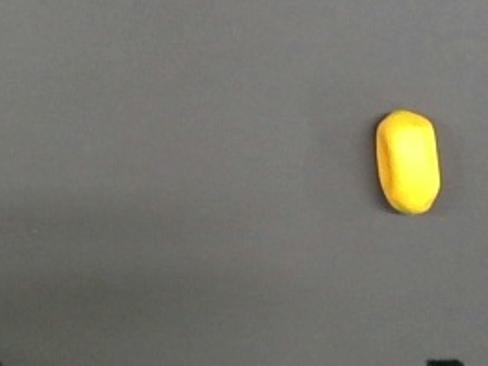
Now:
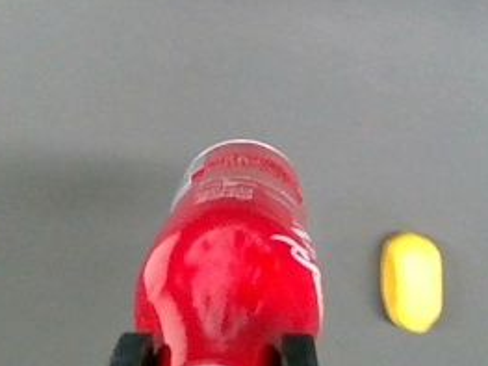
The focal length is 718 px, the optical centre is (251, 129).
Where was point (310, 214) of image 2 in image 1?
[294, 101]
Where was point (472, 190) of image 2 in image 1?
[462, 59]
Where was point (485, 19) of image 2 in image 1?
out of view
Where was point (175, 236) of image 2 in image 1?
moved
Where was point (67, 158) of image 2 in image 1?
[32, 72]
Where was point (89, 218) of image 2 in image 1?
[63, 133]
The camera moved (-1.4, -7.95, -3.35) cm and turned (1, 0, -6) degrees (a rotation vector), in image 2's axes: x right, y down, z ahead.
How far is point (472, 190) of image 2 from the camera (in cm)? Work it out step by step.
Same point in image 1: (462, 59)
Lens distortion: small
Corrected for the turn = (462, 59) rotated by (-1, 0, 6) degrees = (467, 94)
Parallax in y = 94 - 190 = -96 px
Pixels from centre = 94 - 129 = -35 px
Depth = (focal length * move down - pixels from centre * move ahead) / parallax = (718 * (-7.95) - (-35) * (-3.35)) / (-96) = (-5708.1 - 117.25) / (-96) = -5825.35 / (-96) = 60.7 cm
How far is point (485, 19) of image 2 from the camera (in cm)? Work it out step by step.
Same point in image 1: out of view, so can't triangulate
Estimated depth: about 58.7 cm
